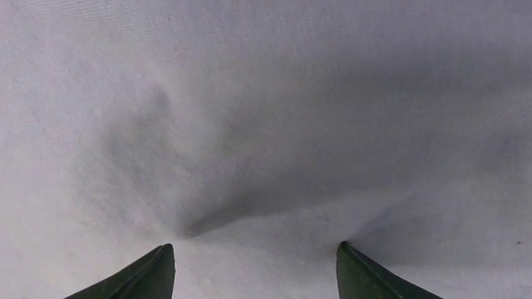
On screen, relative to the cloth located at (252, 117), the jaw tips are lower.
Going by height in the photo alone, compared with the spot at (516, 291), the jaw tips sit higher.
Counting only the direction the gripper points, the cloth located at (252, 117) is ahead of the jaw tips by 2.1 cm.
